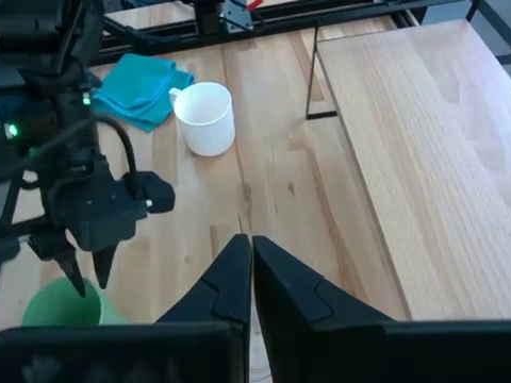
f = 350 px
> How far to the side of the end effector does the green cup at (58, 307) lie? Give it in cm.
left: 19.7 cm
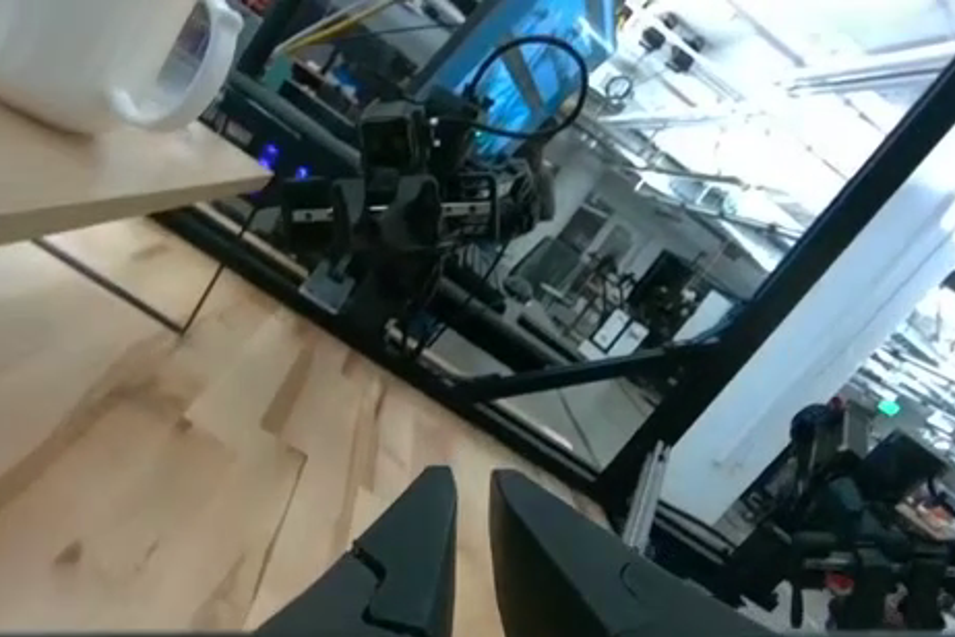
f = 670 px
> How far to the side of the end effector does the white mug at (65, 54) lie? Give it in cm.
left: 14.9 cm
